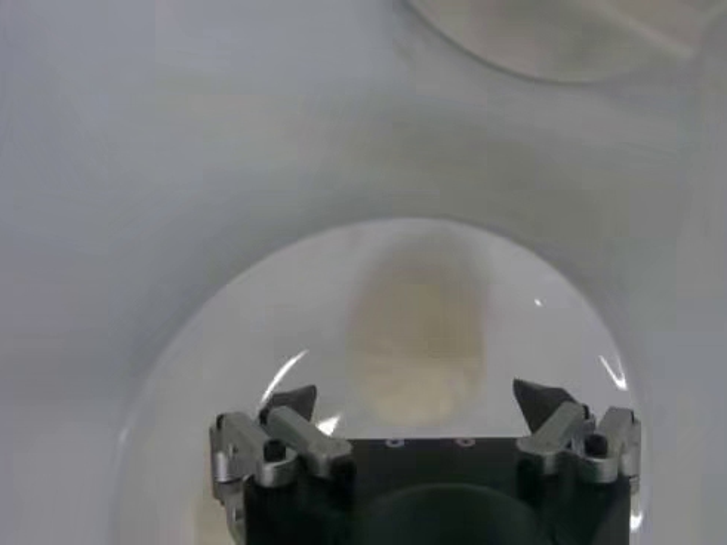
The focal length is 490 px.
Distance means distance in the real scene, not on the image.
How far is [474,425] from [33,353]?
24.4cm

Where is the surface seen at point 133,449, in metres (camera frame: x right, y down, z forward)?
(-0.116, 0.090, 0.253)

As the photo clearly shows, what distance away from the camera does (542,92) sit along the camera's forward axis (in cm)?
31.7

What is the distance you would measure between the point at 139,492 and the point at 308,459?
15.2 cm

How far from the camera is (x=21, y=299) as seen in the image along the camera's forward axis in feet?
0.84

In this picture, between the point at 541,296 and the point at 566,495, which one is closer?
the point at 566,495

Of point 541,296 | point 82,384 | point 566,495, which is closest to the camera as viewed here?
point 566,495

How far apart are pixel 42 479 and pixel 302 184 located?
0.667 ft

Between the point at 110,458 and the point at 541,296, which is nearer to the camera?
the point at 110,458

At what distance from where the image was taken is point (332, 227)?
0.941 ft

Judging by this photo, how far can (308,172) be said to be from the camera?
11.24 inches

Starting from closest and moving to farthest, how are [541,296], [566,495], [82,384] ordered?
[566,495] < [82,384] < [541,296]

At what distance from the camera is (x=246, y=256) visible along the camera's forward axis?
0.912 ft

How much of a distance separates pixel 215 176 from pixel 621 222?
10.40 inches

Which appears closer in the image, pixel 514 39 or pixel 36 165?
pixel 36 165

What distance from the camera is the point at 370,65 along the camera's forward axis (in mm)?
295

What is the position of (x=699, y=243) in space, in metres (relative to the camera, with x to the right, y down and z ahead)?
(0.245, -0.021, 0.337)

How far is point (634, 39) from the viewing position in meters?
0.33

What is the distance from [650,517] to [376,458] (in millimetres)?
281

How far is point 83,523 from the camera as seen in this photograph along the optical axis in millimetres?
256

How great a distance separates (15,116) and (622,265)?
36.8 centimetres

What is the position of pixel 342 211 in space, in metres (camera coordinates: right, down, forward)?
(-0.012, -0.036, 0.288)

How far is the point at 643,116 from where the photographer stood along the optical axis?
0.33 metres
